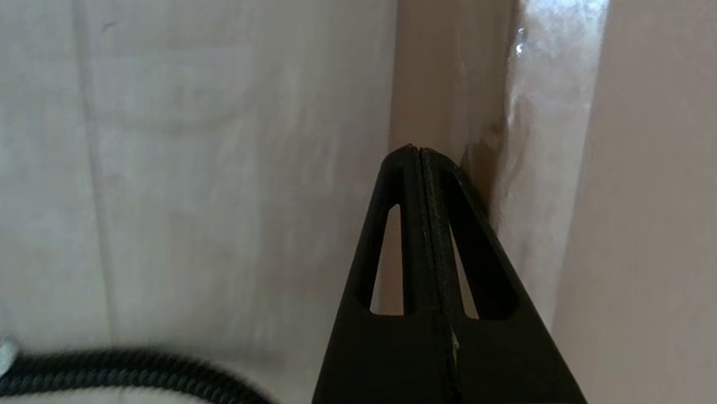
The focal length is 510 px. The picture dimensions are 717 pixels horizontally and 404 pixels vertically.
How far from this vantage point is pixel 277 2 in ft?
0.704

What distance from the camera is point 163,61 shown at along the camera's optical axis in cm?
22.4

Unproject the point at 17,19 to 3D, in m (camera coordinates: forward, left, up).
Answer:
(0.207, 0.139, 0.074)

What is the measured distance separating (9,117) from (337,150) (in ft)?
0.486

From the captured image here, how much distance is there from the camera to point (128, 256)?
259 millimetres

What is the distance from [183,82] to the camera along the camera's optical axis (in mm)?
230

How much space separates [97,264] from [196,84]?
10.7cm

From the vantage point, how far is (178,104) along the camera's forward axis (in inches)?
9.28

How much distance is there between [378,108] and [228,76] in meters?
0.071

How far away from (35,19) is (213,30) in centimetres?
7.0

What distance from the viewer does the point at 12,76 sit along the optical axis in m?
0.220

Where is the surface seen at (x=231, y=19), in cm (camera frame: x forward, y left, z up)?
(21.6, 5.5, 7.9)

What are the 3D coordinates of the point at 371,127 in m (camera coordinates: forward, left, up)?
(0.249, -0.006, 0.038)

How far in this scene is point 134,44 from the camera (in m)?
0.218

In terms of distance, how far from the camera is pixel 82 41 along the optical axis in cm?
21.5

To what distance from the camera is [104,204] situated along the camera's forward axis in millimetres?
255

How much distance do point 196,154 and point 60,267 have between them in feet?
0.309

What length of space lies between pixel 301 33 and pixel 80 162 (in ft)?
0.404
